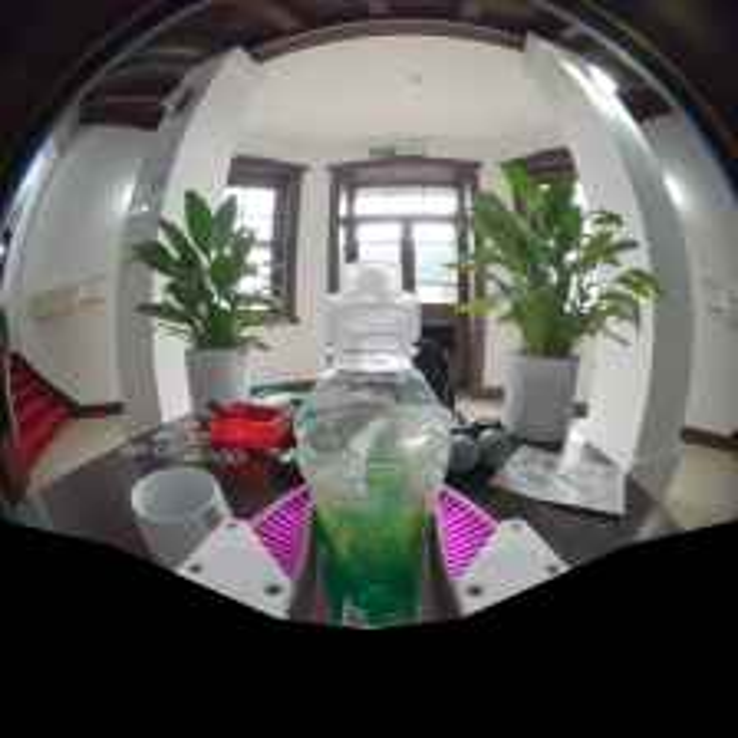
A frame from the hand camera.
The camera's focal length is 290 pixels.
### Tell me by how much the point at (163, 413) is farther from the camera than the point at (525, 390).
618 mm

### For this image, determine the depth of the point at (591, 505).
243 mm

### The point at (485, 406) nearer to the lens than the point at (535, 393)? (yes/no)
no

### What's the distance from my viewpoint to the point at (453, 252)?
3255 mm

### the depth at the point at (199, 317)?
547 mm

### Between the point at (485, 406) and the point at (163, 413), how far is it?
2807 mm

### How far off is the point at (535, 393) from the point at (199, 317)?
692 mm

